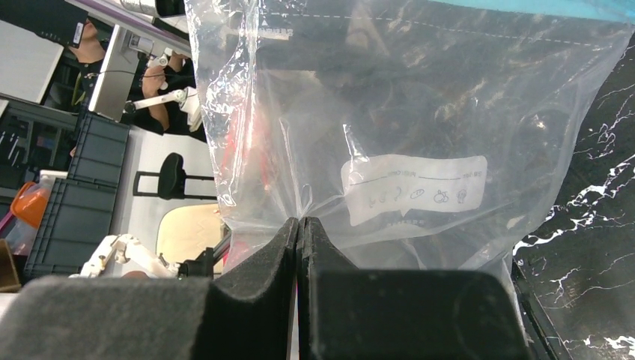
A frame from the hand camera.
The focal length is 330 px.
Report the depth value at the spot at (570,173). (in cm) 35.2cm.
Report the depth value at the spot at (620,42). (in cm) 17.1cm.
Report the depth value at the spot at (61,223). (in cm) 212.4cm.
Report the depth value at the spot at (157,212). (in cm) 242.0cm.
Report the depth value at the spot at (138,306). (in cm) 3.2cm.
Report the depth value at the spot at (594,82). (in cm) 17.8cm.
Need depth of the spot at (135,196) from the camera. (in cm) 239.9cm.
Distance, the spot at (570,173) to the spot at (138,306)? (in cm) 43.6cm.
